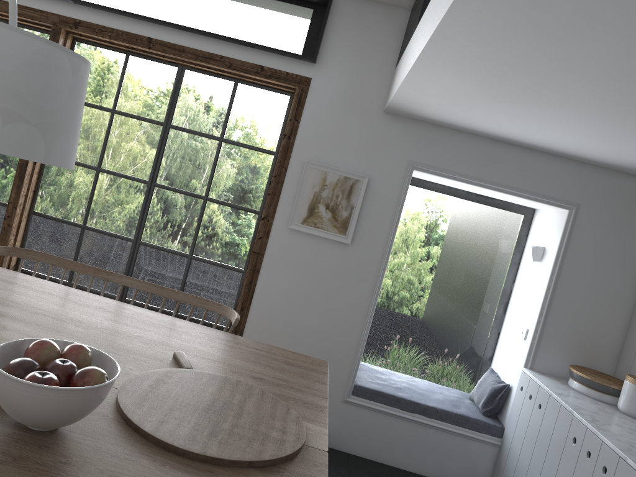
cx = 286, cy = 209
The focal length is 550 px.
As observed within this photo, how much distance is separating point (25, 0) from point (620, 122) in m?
3.76

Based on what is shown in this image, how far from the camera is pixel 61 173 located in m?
4.00

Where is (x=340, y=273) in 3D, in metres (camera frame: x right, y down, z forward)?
(0.36, 0.44, 3.71)

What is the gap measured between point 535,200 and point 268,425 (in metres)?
2.66

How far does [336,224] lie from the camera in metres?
3.69

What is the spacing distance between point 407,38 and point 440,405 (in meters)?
2.42

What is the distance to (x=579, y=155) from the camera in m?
3.39

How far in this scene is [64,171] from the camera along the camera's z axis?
13.1ft

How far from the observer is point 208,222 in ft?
12.9

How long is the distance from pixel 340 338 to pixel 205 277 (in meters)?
1.05

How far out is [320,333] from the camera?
3.73 meters

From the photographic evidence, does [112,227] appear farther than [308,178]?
Yes

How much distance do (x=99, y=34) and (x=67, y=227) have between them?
1393mm

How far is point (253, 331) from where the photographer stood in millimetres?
3765

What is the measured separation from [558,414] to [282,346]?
5.59ft

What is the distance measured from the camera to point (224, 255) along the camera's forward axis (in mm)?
3918

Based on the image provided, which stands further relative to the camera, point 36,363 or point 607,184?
point 607,184

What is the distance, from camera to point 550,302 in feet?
11.8

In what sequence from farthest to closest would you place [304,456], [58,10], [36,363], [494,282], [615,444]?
[494,282] > [58,10] > [615,444] > [304,456] > [36,363]

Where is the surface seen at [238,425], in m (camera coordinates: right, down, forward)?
(-0.14, 0.65, 1.64)

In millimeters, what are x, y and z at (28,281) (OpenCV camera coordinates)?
(-1217, 343, 2591)

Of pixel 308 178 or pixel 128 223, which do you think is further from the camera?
pixel 128 223

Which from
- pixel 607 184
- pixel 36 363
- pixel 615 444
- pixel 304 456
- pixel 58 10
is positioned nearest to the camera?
pixel 36 363
